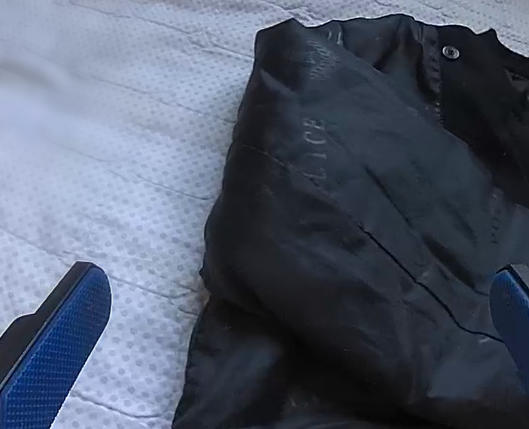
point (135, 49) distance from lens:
14.0 inches
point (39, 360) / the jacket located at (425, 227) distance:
8.7 inches
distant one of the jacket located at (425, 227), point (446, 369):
the jacket located at (425, 227)
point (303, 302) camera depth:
9.2 inches
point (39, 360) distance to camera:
3.2 inches
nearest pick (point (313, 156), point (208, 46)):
point (313, 156)
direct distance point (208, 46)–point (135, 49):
2.4 inches
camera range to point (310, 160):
9.9 inches
